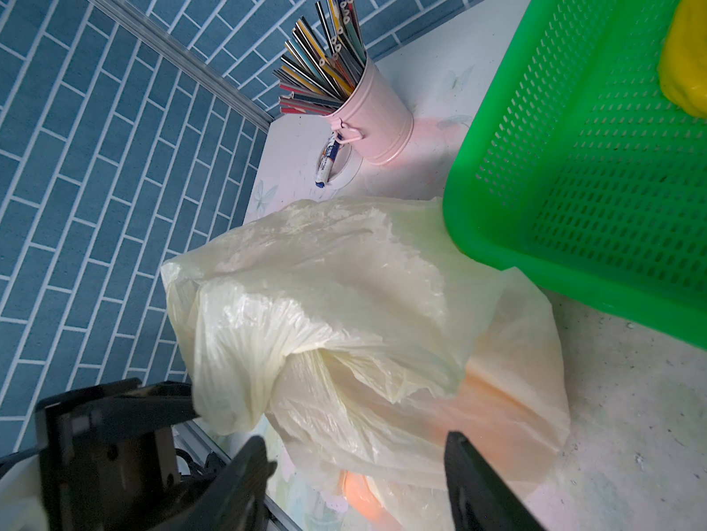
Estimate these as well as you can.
d(the plastic bag at (333, 299), the point at (678, 86)) ... 31 centimetres
viewer distance to the plastic bag at (333, 299) ... 16 centimetres
more distant: the point at (2, 307) or the point at (380, 276) ... The point at (2, 307)
Euclidean the point at (143, 242)–the point at (698, 407) ... 84 centimetres
measured distance the point at (380, 276) to the point at (551, 427) ... 15 centimetres
the point at (698, 407) distance to camera ... 20 centimetres
depth at the point at (245, 195) ... 82 centimetres
